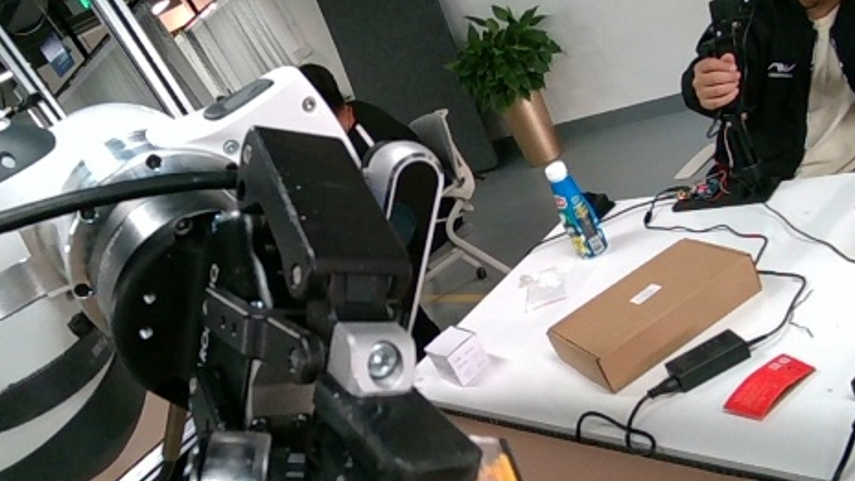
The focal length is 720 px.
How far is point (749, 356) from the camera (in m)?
0.962
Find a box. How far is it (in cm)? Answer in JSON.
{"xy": [695, 282], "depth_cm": 106.6}
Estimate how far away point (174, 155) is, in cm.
23.9
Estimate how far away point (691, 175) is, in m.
1.550
